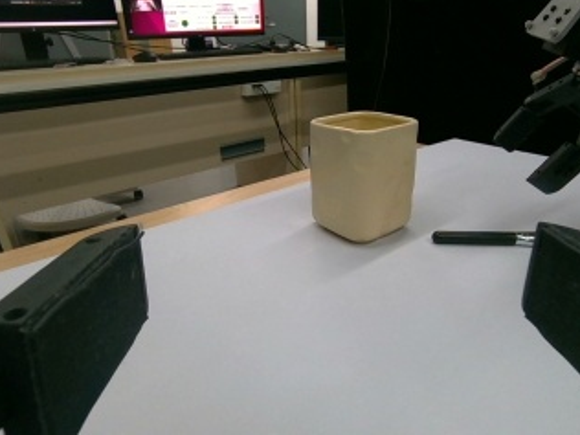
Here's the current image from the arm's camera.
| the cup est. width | 0.097m |
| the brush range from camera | 0.368m |
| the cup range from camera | 0.346m |
